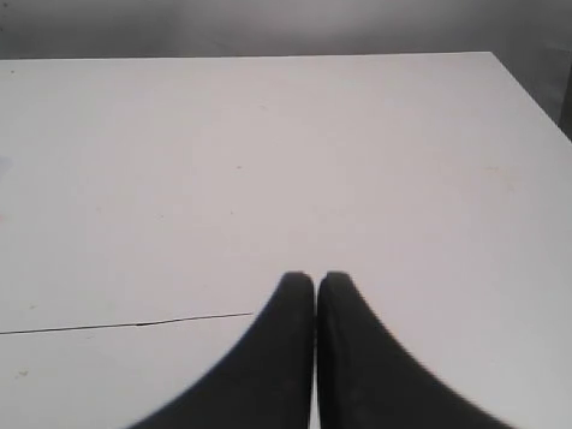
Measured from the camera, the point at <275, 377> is 7.8cm away.
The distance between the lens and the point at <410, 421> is 6.6cm.
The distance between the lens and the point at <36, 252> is 40.1cm.
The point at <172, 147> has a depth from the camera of 50.9cm.
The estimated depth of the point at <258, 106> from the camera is 57.2cm.
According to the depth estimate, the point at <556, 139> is 52.1cm from the camera.
